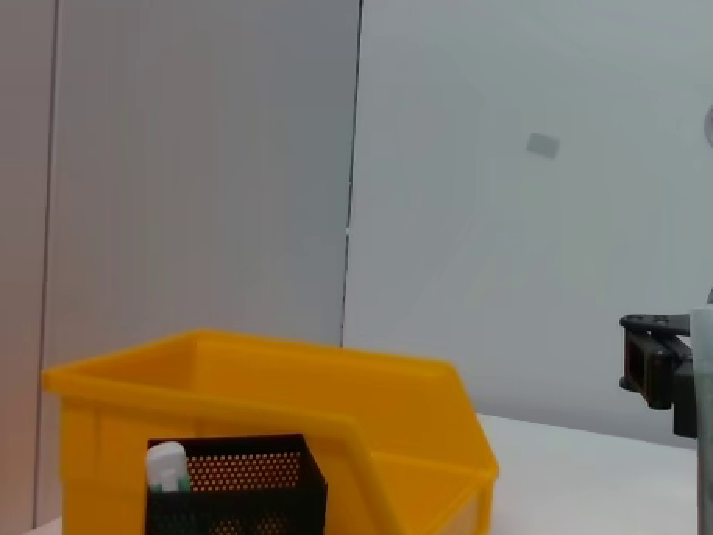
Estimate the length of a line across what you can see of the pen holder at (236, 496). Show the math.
Real size ≈ 7.1 cm
Opposite edges: (145, 495), (326, 495)
Size in the image = 326 − 145 = 181 px
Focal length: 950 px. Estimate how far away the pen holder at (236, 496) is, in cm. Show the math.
Distance from the camera = focal length × real size ÷ size in the image = 950 × 7.1 ÷ 181 = 37.3 cm
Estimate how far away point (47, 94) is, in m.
0.588
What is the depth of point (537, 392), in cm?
92.8
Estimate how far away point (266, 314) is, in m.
0.840
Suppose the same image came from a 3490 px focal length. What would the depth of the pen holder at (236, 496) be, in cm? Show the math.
Distance from the camera = focal length × real size ÷ size in the image = 3490 × 7.1 ÷ 181 = 136.9 cm
